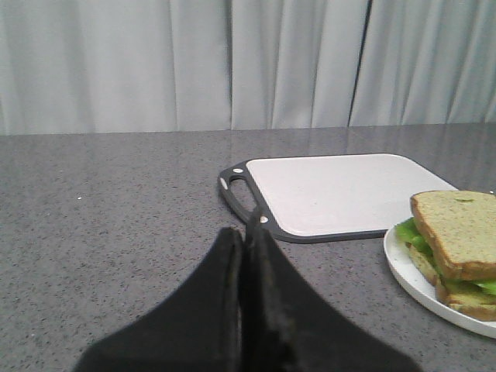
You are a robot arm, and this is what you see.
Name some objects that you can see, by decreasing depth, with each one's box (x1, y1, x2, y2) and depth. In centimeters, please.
white cutting board: [236, 153, 456, 240]; 53.7 cm
white plate: [384, 227, 496, 338]; 39.1 cm
sandwich: [395, 191, 496, 321]; 36.0 cm

